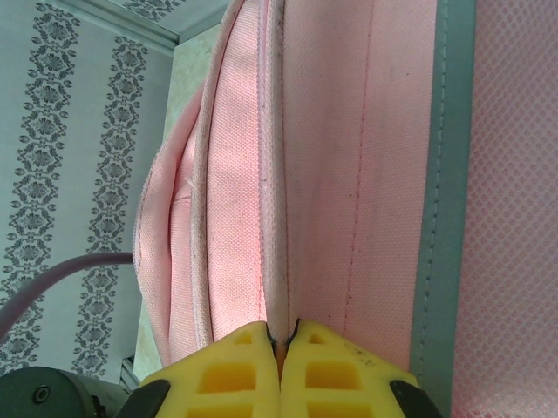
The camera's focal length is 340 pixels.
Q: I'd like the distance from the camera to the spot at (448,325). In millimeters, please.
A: 85 mm
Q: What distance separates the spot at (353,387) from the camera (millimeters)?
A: 67 mm
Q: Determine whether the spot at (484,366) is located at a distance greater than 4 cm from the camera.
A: yes
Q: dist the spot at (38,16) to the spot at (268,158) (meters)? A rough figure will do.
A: 0.74 m
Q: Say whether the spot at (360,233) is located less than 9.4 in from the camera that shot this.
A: yes
